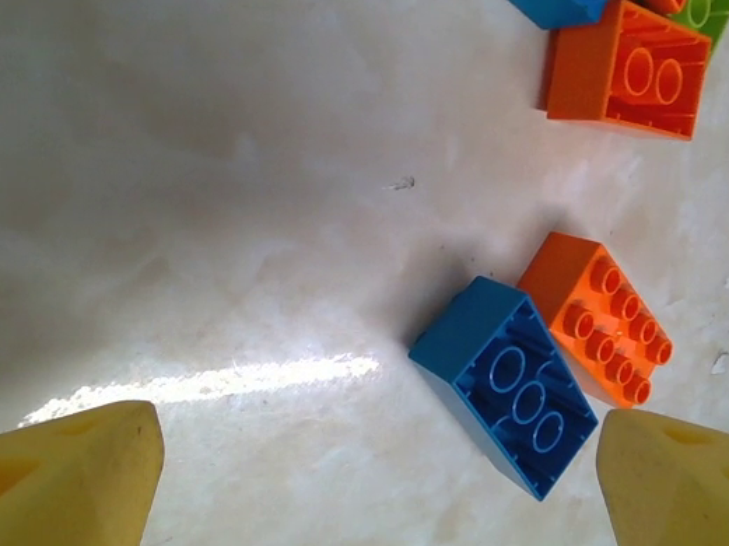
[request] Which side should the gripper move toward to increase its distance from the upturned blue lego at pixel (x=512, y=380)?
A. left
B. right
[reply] A.
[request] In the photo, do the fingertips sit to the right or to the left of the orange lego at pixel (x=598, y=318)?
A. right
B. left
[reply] B.
